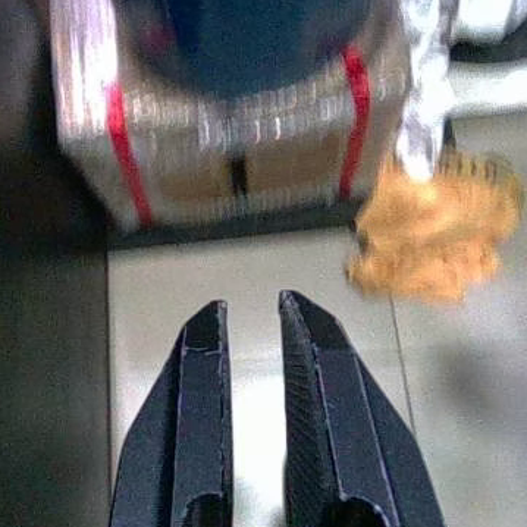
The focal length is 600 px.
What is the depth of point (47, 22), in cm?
61.2
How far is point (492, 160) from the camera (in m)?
0.72
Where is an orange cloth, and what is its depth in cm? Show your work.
Location: (430, 235)
Edges: (359, 213), (507, 236)
Size in pixels = √((507 - 359)² + (236 - 213)²) = 150 px
Actual size ≈ 18.8 cm
Depth = focal length × actual size / size in pixels = 600 × 18.8 / 150 = 75.2 cm
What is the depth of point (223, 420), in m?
0.08
